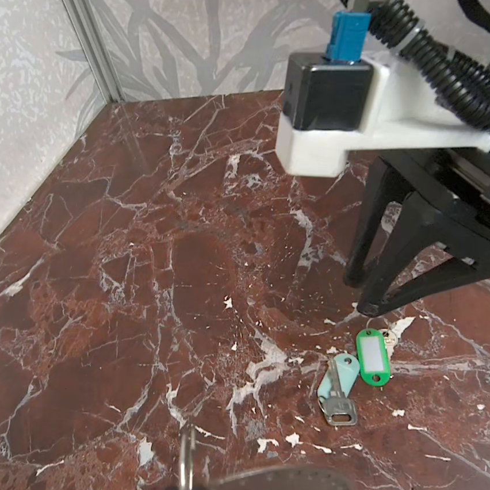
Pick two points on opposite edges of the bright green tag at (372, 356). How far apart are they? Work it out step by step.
Physical size ≈ 4.8 cm
Opposite edges: (368, 328), (378, 387)
Size in pixels = √((378 − 368)² + (387 − 328)²) = 60 px
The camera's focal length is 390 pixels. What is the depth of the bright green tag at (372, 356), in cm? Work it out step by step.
Distance = focal length × physical size / size in pixels = 390 × 4.8 / 60 = 31.2 cm
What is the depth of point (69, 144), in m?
0.722
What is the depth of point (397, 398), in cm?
30.2
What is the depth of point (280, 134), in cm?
19.6
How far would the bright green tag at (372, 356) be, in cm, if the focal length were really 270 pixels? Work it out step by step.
Distance = focal length × physical size / size in pixels = 270 × 4.8 / 60 = 21.6 cm
